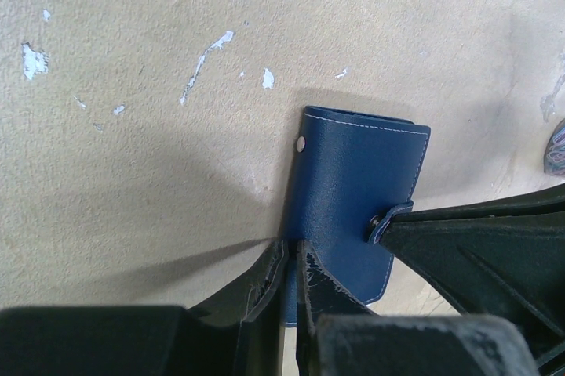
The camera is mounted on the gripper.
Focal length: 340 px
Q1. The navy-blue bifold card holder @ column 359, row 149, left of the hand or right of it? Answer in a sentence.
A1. Relative to the end effector, the navy-blue bifold card holder @ column 359, row 149 falls on the right.

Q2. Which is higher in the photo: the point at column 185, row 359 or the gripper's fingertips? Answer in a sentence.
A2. In the photo, the gripper's fingertips appear higher than the point at column 185, row 359.

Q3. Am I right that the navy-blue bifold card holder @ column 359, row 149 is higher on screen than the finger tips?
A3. Yes.

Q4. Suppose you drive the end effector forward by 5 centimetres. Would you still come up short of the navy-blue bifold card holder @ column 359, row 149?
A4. no

